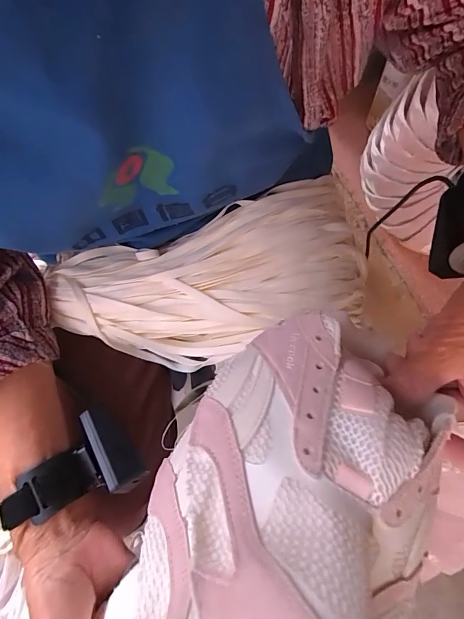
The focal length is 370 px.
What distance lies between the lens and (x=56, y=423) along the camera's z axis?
11.71 inches

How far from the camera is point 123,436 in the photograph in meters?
0.324

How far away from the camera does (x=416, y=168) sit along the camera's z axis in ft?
2.058

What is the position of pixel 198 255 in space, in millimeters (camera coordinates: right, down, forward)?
(-32, -52, 342)

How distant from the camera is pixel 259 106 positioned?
0.700ft

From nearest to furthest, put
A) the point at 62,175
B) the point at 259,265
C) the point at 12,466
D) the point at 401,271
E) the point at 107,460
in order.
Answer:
the point at 62,175
the point at 12,466
the point at 107,460
the point at 259,265
the point at 401,271

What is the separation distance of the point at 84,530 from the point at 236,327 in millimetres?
196

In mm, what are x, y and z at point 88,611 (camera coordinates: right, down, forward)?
(-94, 195, 250)

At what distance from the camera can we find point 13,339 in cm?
28.9

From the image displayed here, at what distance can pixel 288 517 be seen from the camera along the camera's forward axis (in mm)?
161

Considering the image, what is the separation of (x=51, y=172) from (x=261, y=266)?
7.40 inches

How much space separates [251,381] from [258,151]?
163 mm

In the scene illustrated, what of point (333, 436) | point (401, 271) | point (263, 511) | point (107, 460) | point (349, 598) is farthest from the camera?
point (401, 271)

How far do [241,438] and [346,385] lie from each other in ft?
0.212

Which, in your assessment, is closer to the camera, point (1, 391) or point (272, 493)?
point (272, 493)

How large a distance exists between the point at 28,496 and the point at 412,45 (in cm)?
42.9

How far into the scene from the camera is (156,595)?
7.03 inches

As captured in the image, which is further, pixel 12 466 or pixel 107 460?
pixel 107 460

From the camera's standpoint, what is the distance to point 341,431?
0.188 m

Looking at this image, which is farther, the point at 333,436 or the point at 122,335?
the point at 122,335

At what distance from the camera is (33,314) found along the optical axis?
1.021ft

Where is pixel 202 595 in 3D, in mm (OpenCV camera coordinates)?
(-11, 100, 137)

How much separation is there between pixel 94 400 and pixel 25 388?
6.2cm
